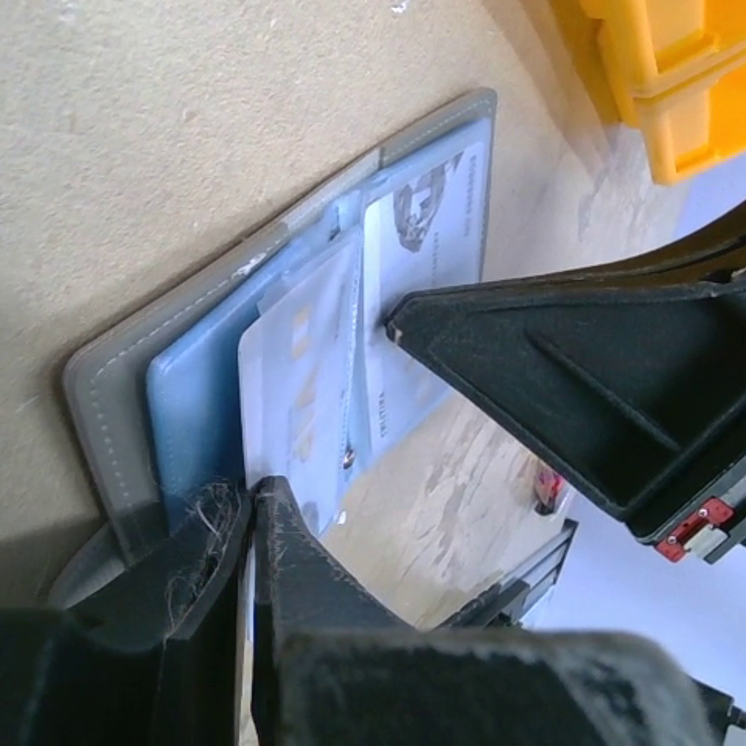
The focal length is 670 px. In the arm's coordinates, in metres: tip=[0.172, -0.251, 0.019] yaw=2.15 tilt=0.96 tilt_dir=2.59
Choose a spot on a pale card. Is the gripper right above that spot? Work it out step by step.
Pale card: at (303, 373)
Where the gripper would land: (207, 469)
Gap right in the image ≈ 0.020 m
Gap up in the image ≈ 0.020 m
Image right, in the arm's axes = (cos(yaw), sin(yaw)) = (cos(2.15), sin(2.15)) = (-0.547, 0.837)
Image up, in the arm's axes = (-sin(yaw), cos(yaw)) = (-0.837, -0.547)
Move = gap right × image right + gap up × image up = 0.020 × (-0.547, 0.837) + 0.020 × (-0.837, -0.547) = (-0.028, 0.006) m
New position = tip + move = (0.172, -0.251) + (-0.028, 0.006) = (0.144, -0.245) m
Length of the move = √((-0.028)² + 0.006²) = 0.029 m
Lined up (within 0.02 m)? 0.029 ≥ 0.02, so no
